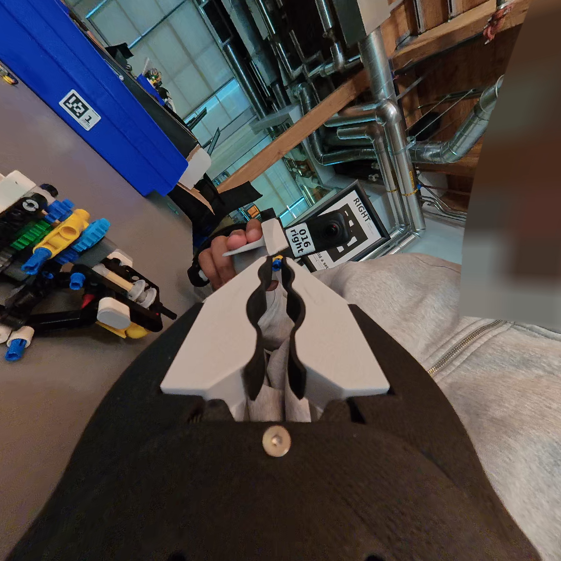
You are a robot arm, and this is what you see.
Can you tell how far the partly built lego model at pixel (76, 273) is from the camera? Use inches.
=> 4.8in.
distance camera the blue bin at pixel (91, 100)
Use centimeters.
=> 33.9cm.
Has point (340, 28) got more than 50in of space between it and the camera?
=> Yes.
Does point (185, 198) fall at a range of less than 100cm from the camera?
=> No.
